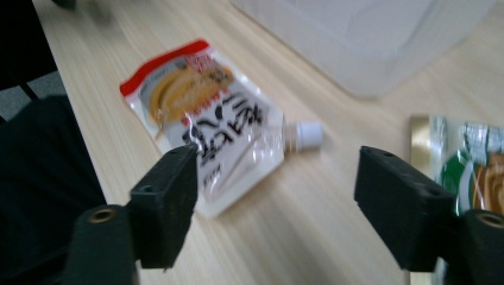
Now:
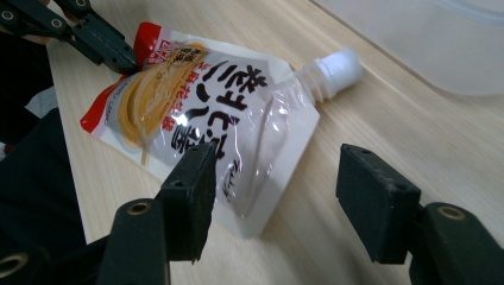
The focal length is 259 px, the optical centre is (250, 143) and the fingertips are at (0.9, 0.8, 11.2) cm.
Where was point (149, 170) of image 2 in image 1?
[159, 146]
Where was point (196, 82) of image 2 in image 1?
[217, 101]
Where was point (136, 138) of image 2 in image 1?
[158, 118]
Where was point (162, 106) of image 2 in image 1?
[186, 106]
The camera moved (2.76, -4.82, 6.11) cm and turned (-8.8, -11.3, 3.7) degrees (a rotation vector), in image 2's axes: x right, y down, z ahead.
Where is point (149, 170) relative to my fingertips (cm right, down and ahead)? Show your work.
Same point in image 1: (159, 146)
Lens distortion: small
Without the rotation = (159, 146) rotated by (8.8, 11.3, -3.7) degrees = (212, 111)
Parallax in x = 212 - 149 = 63 px
Pixels from centre = 212 - 250 = -38 px
Depth = (focal length * move right - pixels from centre * move ahead) / parallax = (259 * 2.76 - (-38) * 6.11) / 63 = (714.84 - (-232.18)) / 63 = 947.02 / 63 = 15.0 cm
Right of the camera = (x - centre x) * depth / focal length = (149 - 250) * 15.0 / 259 = -5.8 cm
Down from the camera = (y - centre y) * depth / focal length = (170 - 143) * 15.0 / 259 = 1.6 cm
From the fingertips = (right, down, depth) - fingertips = (-5.8, 1.6, 15.0) - (0.9, 0.8, 11.2) = (-6.7, 0.8, 3.8) cm
If I closed now, would that point be between the fingertips? no
